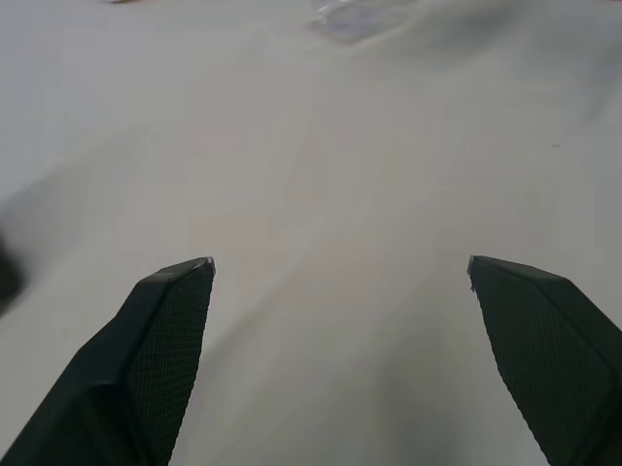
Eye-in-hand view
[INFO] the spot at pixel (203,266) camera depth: 4 inches.
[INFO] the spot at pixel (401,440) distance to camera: 4 inches.
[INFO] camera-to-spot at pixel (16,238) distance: 8 inches.
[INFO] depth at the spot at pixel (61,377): 2 inches.
